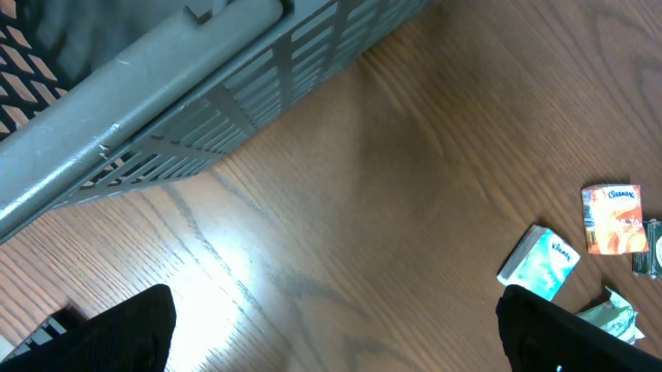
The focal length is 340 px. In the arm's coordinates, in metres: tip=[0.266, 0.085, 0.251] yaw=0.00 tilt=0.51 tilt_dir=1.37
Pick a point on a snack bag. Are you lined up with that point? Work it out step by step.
Snack bag: at (612, 200)
Spot straight below the gripper: (304, 228)
Error right in the image ≈ 0.325 m
Error up in the image ≈ 0.032 m
Image right, in the arm's axes = (cos(yaw), sin(yaw)) = (cos(0.00), sin(0.00)) = (1.000, 0.000)
Image up, in the arm's axes = (-sin(yaw), cos(yaw)) = (0.000, 1.000)
Move = error right × image right + error up × image up = 0.325 × (1.000, 0.000) + 0.032 × (0.000, 1.000) = (0.325, 0.032) m
Goal = tip + move = (0.266, 0.085) + (0.325, 0.032) = (0.591, 0.117) m
Length of the move = √(0.325² + 0.032²) = 0.327 m
Lined up (within 0.02 m)? 0.327 ≥ 0.02, so no
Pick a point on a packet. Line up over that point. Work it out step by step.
Packet: at (612, 315)
Spot straight below the gripper: (304, 228)
Error right in the image ≈ 0.329 m
Error up in the image ≈ -0.091 m
Image right, in the arm's axes = (cos(yaw), sin(yaw)) = (cos(0.00), sin(0.00)) = (1.000, 0.000)
Image up, in the arm's axes = (-sin(yaw), cos(yaw)) = (0.000, 1.000)
Move = error right × image right + error up × image up = 0.329 × (1.000, 0.000) + (-0.091) × (0.000, 1.000) = (0.329, -0.091) m
Goal = tip + move = (0.266, 0.085) + (0.329, -0.091) = (0.595, -0.006) m
Length of the move = √(0.329² + (-0.091)²) = 0.341 m
Lined up before the move (within 0.02 m)? 0.341 ≥ 0.02, so no
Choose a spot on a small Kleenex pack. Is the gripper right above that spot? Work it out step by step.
Small Kleenex pack: at (543, 259)
Spot straight below the gripper: (304, 228)
Error right in the image ≈ 0.247 m
Error up in the image ≈ -0.030 m
Image right, in the arm's axes = (cos(yaw), sin(yaw)) = (cos(0.00), sin(0.00)) = (1.000, 0.000)
Image up, in the arm's axes = (-sin(yaw), cos(yaw)) = (0.000, 1.000)
Move = error right × image right + error up × image up = 0.247 × (1.000, 0.000) + (-0.030) × (0.000, 1.000) = (0.247, -0.030) m
Goal = tip + move = (0.266, 0.085) + (0.247, -0.030) = (0.513, 0.055) m
Length of the move = √(0.247² + (-0.030)²) = 0.249 m
Lined up (within 0.02 m)? 0.249 ≥ 0.02, so no
